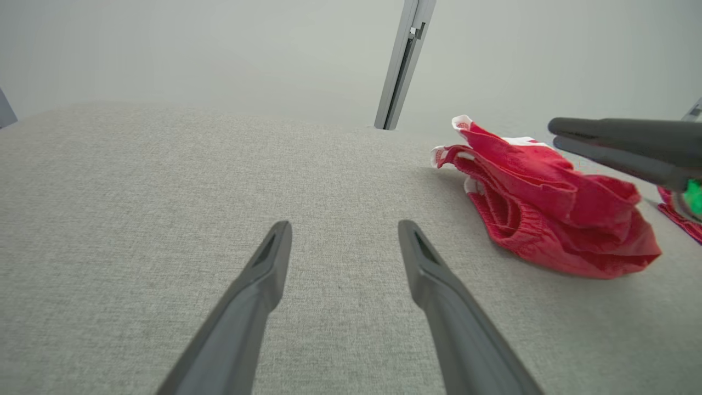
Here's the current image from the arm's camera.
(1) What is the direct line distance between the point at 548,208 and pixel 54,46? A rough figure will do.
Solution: 96 centimeters
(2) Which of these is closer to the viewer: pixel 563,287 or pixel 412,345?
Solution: pixel 412,345
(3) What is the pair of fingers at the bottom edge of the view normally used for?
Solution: The fingers are normally used for grasping and holding objects.
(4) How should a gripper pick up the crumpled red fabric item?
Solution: It should pinch a raised fold of the fabric gently and lift slowly so that the cloth does not slip or snag.
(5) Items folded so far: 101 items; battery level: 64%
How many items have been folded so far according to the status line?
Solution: According to the status line, 101 items have been folded so far.
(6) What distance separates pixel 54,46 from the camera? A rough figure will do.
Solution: 57 centimeters
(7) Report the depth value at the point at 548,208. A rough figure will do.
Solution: 20 centimeters
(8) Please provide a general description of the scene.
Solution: A crumpled red fabric item with some white areas lies on the right side of a light grey, textured surface. Two gripper fingers extend from the bottom of the view, and another dark, two-pronged tool reaches in from the right. A pale wall and a slanted metal post are visible in the background.
